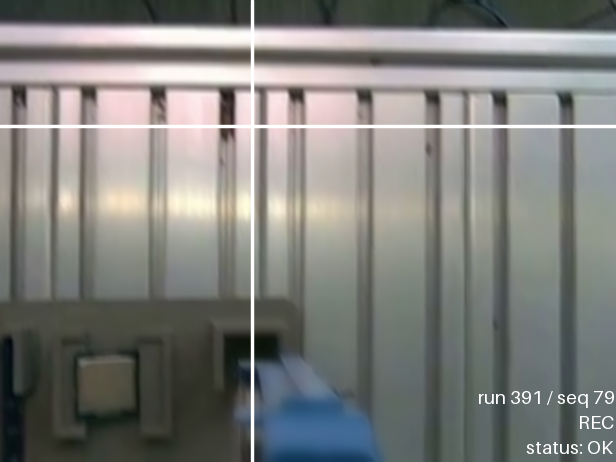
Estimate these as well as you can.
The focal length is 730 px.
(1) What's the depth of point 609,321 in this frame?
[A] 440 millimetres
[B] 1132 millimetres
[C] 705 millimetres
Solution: [A] 440 millimetres
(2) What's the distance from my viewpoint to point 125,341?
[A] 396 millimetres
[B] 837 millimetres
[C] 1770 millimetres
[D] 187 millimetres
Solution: [A] 396 millimetres
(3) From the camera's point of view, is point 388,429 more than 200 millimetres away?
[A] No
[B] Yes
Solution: [B] Yes
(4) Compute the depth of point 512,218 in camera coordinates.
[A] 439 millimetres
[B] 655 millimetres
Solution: [A] 439 millimetres
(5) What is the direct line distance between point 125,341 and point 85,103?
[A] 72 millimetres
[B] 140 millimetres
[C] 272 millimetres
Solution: [B] 140 millimetres
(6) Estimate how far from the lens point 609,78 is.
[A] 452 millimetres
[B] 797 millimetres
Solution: [A] 452 millimetres
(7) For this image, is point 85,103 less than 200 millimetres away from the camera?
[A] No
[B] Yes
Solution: [A] No
